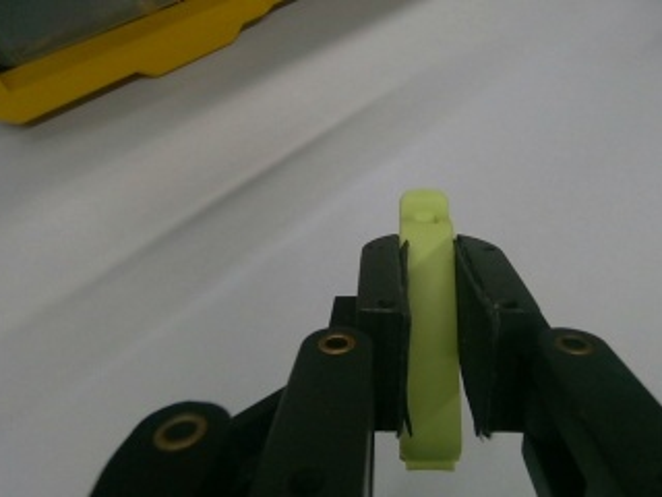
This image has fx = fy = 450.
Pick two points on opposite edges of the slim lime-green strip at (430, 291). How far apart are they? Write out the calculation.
Real span ≈ 5.6 cm
Endpoints: (430, 191), (430, 469)
Apparent span = 469 - 191 = 278 px
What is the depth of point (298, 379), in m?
0.064
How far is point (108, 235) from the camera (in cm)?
19.3
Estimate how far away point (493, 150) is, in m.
0.234
